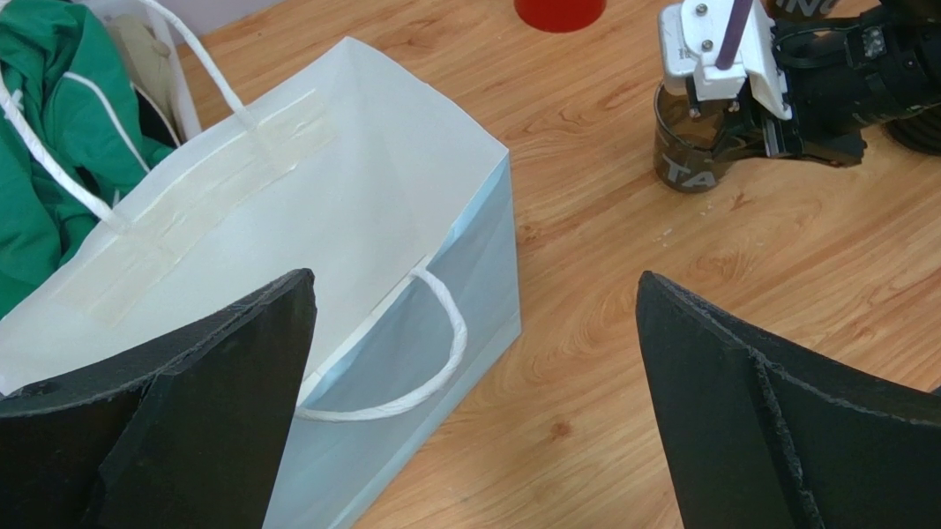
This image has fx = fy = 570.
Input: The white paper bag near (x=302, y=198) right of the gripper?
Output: no
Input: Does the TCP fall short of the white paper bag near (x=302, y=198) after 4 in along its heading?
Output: yes
